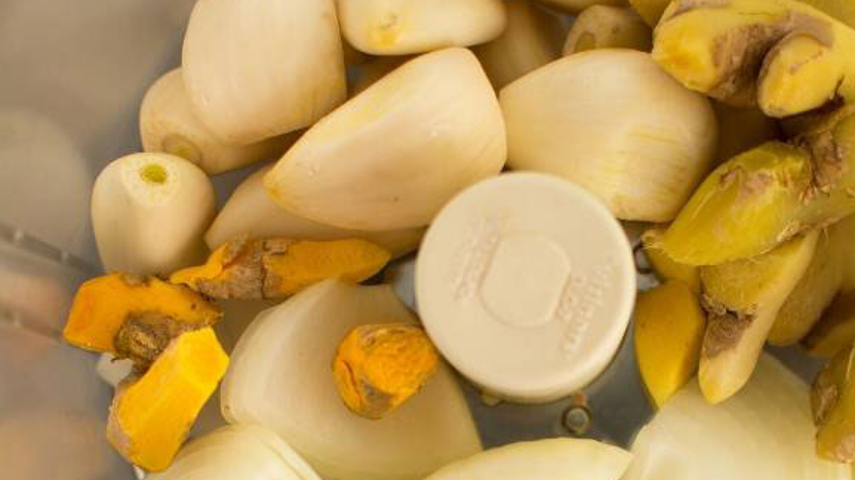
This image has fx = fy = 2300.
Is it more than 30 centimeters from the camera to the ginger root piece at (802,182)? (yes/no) yes
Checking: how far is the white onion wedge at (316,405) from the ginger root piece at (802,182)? ~9.9 centimeters
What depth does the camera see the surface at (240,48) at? ~43.0 centimeters
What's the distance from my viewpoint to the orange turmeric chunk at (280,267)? ~43.1 centimeters
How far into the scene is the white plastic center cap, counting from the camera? ~42.7 centimeters
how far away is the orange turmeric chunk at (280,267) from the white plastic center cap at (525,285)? ~4.6 centimeters
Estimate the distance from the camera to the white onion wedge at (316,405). ~43.1 centimeters
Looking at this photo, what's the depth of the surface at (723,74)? ~41.1 centimeters
